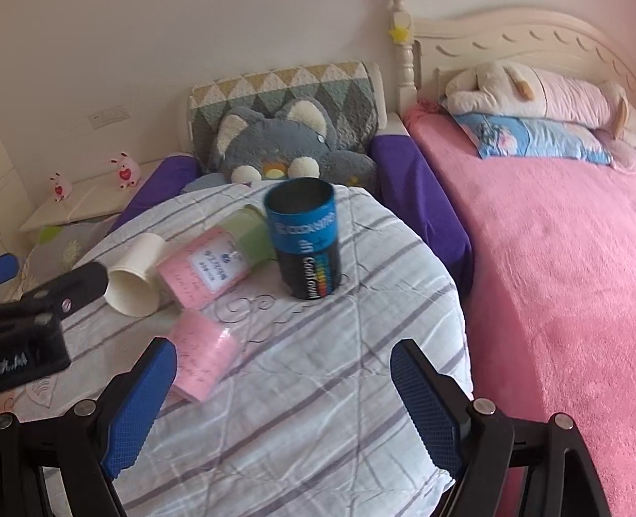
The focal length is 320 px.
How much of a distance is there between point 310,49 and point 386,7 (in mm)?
347

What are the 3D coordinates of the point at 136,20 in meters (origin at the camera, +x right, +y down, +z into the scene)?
(-0.717, -1.008, 0.892)

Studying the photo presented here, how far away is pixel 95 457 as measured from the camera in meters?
0.049

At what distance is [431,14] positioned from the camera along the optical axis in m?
0.886

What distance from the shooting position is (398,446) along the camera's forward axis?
21.1cm

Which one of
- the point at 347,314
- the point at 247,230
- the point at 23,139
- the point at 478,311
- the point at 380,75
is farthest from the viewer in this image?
the point at 23,139

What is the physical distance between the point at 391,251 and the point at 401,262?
0.022m

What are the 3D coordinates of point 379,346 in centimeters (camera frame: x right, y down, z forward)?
(5.7, 8.0, 28.1)

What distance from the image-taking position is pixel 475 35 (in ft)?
2.935

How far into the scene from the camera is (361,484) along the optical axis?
0.192 metres

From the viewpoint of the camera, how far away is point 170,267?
0.983 feet

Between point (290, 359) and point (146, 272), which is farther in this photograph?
point (146, 272)

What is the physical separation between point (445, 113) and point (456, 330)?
3.544 ft

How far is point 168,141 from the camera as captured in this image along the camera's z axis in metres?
1.282

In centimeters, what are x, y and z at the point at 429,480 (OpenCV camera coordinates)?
(9.4, 17.2, 19.5)

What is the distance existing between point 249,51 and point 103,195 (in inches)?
35.47

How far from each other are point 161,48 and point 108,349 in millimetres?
1265

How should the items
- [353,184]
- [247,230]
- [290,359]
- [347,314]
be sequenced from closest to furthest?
[290,359] < [347,314] < [247,230] < [353,184]

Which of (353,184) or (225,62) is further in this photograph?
(225,62)

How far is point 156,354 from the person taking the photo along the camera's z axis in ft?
0.311

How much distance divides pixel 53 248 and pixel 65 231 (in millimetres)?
94

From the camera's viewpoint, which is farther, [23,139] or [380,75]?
[23,139]

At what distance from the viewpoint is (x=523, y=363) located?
41.8 centimetres
